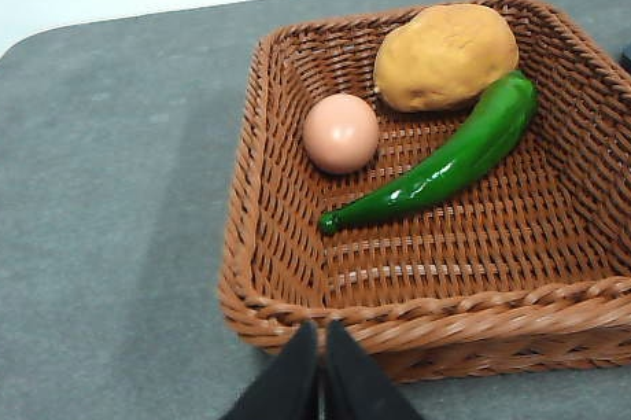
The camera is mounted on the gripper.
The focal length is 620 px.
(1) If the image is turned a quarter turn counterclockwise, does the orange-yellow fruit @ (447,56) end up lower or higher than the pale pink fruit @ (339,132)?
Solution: Higher.
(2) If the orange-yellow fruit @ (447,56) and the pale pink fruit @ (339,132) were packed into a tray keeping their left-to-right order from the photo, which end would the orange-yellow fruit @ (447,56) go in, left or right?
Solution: Right.
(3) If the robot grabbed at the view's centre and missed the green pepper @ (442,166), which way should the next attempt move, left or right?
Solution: Right.
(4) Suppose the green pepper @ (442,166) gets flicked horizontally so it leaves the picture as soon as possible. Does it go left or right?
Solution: Right.
